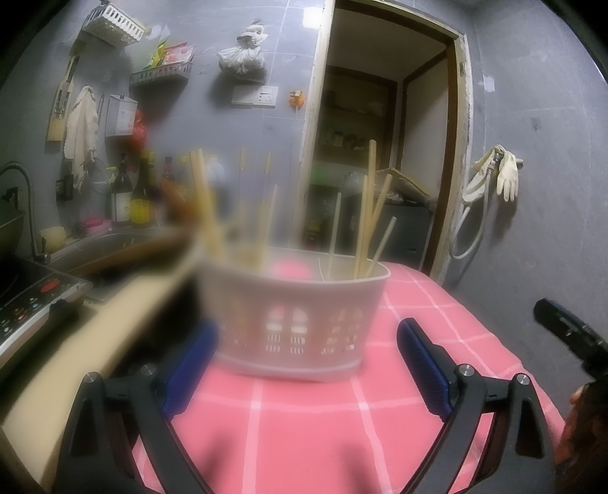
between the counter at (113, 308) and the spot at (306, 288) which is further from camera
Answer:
the counter at (113, 308)
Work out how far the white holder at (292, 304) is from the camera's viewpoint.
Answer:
approx. 18.8cm
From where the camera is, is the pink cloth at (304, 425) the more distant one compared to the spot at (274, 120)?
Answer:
no
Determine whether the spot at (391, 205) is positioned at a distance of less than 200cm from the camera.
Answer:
yes
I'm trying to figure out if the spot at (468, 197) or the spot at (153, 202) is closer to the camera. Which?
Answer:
the spot at (153, 202)
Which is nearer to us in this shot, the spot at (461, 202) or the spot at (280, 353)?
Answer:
the spot at (280, 353)
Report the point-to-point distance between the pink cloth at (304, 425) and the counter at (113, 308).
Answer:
approx. 30.9cm
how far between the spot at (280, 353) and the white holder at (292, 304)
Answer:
approx. 5.9cm
